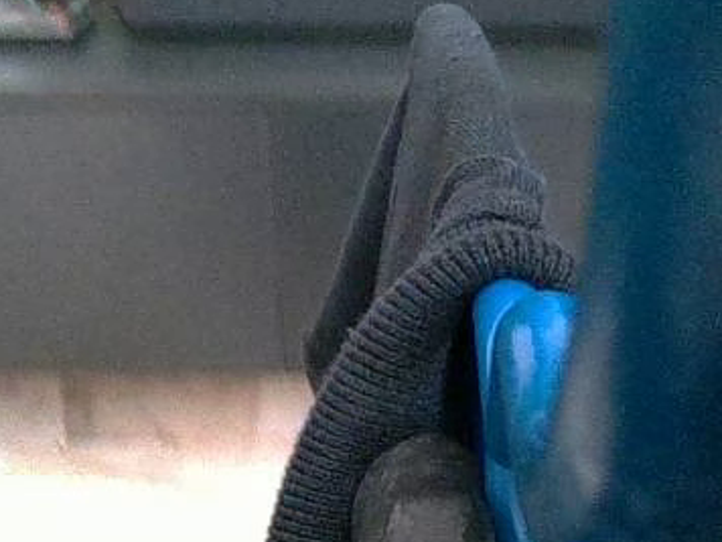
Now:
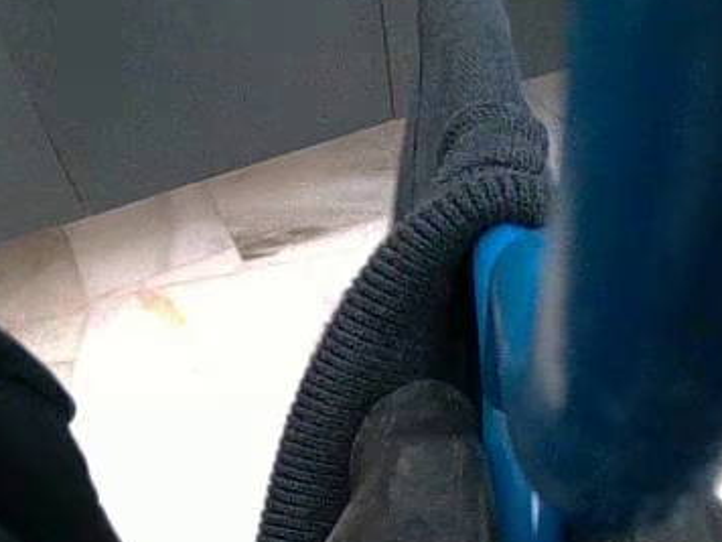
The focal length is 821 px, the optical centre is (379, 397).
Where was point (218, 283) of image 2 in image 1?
hidden
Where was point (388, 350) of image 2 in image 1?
moved
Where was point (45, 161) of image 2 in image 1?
[266, 267]
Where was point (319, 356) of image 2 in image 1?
moved
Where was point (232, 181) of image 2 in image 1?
hidden
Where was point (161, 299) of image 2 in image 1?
hidden
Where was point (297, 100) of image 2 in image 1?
hidden
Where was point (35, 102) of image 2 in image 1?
[277, 215]
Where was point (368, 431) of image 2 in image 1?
on the gripper
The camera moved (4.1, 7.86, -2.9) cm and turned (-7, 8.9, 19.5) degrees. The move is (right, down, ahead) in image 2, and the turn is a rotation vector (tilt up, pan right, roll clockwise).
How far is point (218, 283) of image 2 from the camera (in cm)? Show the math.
Same point in image 1: hidden, so can't triangulate
Estimated depth: about 123.7 cm
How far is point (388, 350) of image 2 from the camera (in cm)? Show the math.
Same point in image 1: it moved, so can't triangulate
Estimated depth: about 9.6 cm
